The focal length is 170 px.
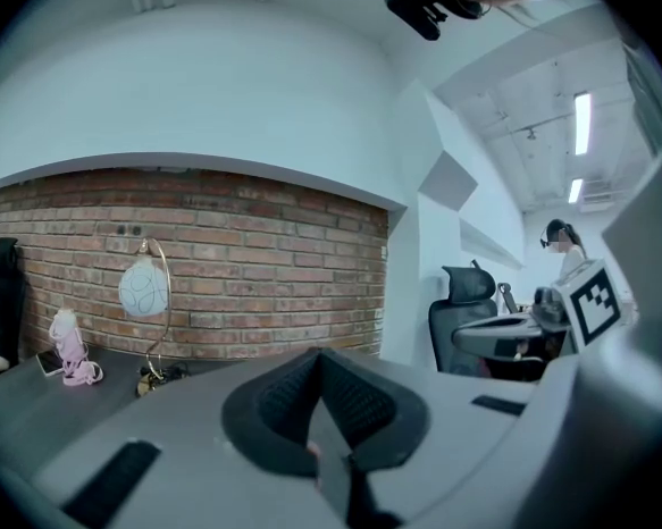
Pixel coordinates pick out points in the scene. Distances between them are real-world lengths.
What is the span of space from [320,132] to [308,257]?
0.48m

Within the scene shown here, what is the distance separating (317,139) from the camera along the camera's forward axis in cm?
53.7

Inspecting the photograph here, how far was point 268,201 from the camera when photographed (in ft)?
1.95

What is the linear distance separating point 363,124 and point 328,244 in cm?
58.0

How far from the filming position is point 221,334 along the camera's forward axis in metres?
0.51

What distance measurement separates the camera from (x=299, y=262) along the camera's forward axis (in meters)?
0.65

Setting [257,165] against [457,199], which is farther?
[457,199]

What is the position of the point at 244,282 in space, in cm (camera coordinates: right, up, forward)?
(-29.9, -6.2, 55.2)

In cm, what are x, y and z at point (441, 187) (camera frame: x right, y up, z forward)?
(53.3, 36.8, 71.1)

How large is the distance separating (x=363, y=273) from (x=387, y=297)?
0.19 m

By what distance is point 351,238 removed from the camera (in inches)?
29.80

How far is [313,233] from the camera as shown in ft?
2.22

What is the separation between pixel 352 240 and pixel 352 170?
293 mm

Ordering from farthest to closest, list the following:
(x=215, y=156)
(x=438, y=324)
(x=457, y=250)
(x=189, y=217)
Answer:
(x=457, y=250)
(x=438, y=324)
(x=189, y=217)
(x=215, y=156)

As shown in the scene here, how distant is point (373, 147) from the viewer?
2.162ft

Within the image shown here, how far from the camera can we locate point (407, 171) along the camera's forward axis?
28.78 inches

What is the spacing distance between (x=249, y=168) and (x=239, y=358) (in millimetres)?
660

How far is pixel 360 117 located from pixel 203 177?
2.329 feet

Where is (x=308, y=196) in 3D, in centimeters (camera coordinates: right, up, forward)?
(-9.1, 27.6, 66.5)

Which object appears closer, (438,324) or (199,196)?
(199,196)

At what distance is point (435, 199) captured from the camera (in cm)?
75.2

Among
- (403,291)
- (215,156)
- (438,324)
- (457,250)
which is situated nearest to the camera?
(215,156)

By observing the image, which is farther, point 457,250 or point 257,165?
point 457,250
